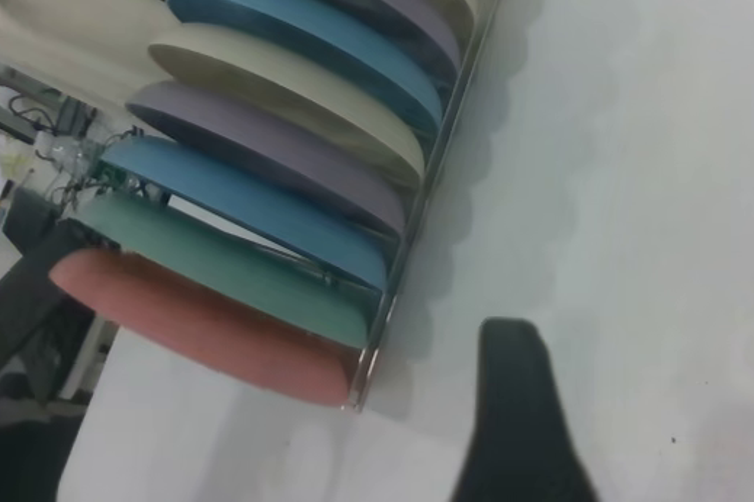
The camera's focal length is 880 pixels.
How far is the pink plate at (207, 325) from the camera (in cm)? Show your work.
Real size ≈ 18.9 cm
Edges: (59, 261), (347, 388)
Apparent size = √((347 − 59)² + (388 − 261)²) = 315 px
Depth = focal length × real size / apparent size = 880 × 18.9 / 315 = 52.8 cm
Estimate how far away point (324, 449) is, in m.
0.582
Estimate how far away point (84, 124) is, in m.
2.073
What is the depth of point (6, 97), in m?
2.214
